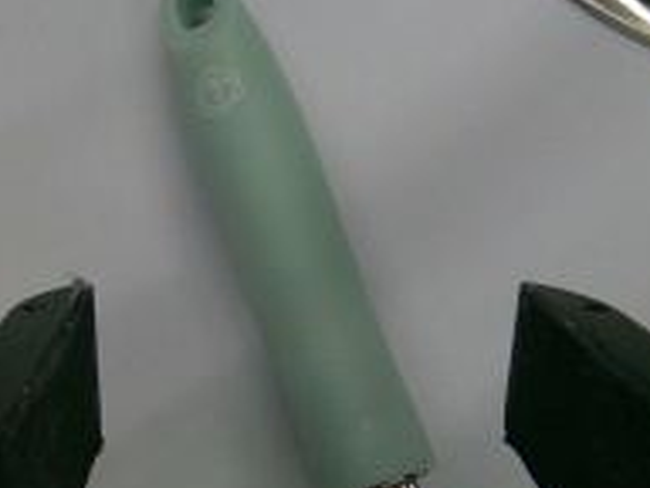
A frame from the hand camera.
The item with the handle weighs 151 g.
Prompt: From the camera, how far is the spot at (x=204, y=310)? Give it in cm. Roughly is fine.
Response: 16

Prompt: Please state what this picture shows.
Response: The picture shows a mint-green handle with a hole at one end, lying on a plain grey surface between two dark gripper fingers.

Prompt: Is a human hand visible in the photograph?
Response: No, there is no human hand visible.

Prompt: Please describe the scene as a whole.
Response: A muted green handle bearing a small hexagonal emblem lies diagonally across a plain grey surface. Two dark gripper fingers are visible at the lower left and lower right. Part of a shiny metallic object appears in the upper right corner.

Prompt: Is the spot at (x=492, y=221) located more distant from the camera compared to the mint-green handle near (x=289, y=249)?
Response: yes

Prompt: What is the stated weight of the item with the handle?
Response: Its stated weight is 151 g.

